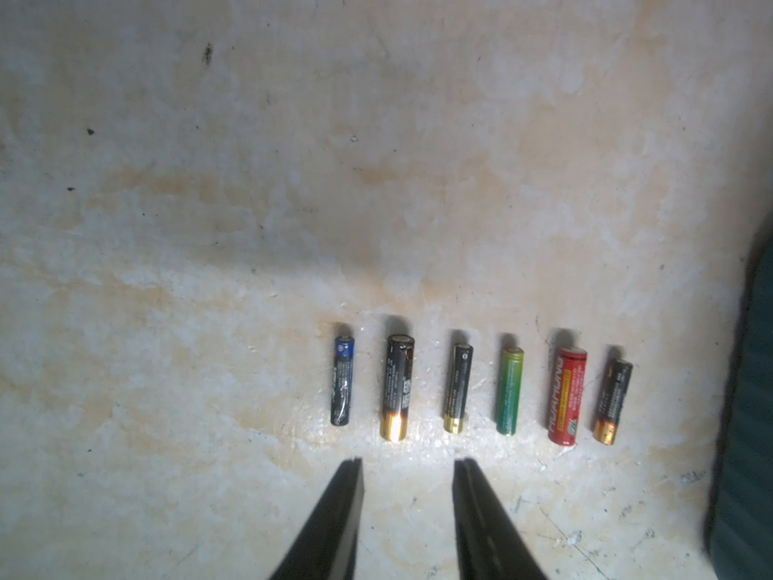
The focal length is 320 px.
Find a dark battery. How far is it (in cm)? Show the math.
Pixel: (455, 407)
Edges: (452, 432), (463, 343)
Apparent size = √((463 - 452)² + (432 - 343)²) = 90 px
Real size ≈ 4.4 cm
Depth = focal length × real size / apparent size = 320 × 4.4 / 90 = 15.6 cm
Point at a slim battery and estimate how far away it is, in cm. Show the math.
Pixel: (342, 371)
Edges: (339, 425), (344, 336)
Apparent size = √((344 - 339)² + (425 - 336)²) = 89 px
Real size ≈ 4.3 cm
Depth = focal length × real size / apparent size = 320 × 4.3 / 89 = 15.5 cm
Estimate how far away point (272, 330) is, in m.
0.164
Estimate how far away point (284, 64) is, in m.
0.147
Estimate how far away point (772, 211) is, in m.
0.169
